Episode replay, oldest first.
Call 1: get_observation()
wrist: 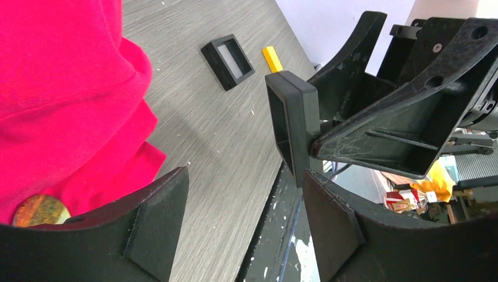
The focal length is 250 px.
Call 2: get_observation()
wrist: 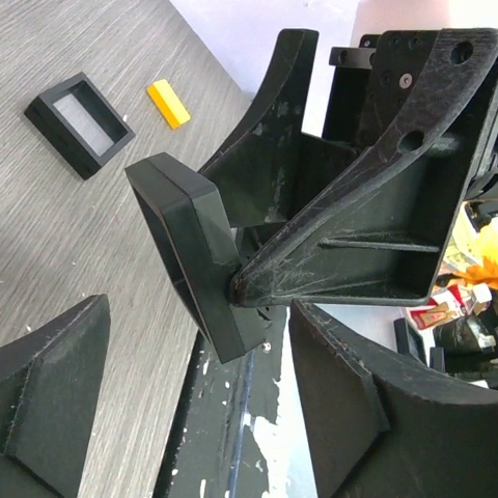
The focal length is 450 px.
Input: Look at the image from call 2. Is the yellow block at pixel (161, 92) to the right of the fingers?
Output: No.
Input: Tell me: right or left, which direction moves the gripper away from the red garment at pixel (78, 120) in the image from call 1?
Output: Right.
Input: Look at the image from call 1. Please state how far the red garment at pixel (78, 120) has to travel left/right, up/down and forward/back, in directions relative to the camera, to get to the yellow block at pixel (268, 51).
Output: Right: 5.5 in, then up: 6.3 in, then forward: 13.2 in.
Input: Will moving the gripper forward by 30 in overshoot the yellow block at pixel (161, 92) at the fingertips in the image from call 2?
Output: Yes.
